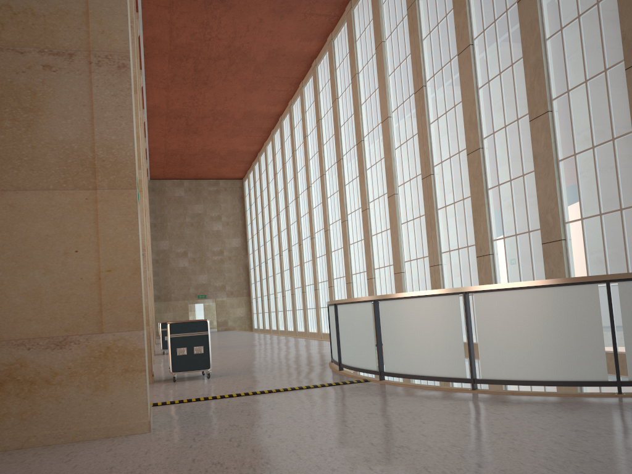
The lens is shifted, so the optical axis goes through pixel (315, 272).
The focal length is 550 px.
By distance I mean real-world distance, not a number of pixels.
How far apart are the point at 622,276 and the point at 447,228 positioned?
12552 mm

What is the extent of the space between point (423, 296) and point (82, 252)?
5805mm

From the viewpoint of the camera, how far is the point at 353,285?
3023cm

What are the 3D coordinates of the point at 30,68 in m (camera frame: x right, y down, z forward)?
(-4.07, -2.91, 7.79)

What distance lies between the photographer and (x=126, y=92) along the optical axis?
8.10m

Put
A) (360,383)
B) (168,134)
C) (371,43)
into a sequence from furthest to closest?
1. (168,134)
2. (371,43)
3. (360,383)

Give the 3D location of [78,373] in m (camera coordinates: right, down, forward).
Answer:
(-3.31, 1.40, 7.59)

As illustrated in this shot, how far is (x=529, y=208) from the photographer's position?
52.2 feet

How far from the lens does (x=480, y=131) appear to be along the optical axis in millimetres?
17908

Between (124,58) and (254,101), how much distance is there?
33864 mm

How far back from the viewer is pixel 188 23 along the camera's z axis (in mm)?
29260

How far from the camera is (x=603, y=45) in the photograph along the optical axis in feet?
42.7

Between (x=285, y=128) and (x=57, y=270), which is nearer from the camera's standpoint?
(x=57, y=270)

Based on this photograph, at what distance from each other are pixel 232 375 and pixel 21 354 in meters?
7.44

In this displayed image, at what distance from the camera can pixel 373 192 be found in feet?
88.1

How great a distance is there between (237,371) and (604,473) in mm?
11726

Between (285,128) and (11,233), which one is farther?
(285,128)

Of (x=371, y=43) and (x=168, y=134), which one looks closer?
(x=371, y=43)

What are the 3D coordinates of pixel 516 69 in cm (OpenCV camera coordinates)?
(592, -601, 1613)

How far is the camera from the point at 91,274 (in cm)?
778

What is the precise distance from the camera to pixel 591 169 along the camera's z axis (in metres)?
13.6

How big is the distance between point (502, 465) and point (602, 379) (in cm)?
392

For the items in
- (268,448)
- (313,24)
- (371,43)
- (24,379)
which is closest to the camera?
(268,448)
